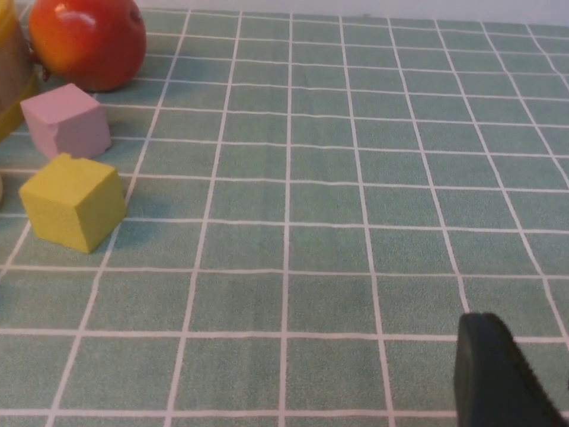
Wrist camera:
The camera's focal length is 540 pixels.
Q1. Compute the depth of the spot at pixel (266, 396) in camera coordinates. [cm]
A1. About 23.9 centimetres from the camera.

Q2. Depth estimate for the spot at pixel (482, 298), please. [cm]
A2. Roughly 28.0 centimetres.

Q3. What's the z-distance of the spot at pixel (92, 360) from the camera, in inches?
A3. Approximately 9.9 inches.

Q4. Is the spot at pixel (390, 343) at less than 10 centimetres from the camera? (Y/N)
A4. N

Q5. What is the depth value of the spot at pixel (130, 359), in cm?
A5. The camera is 25.2 centimetres from the spot at pixel (130, 359).

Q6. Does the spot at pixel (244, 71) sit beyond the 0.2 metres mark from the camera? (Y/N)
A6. Y

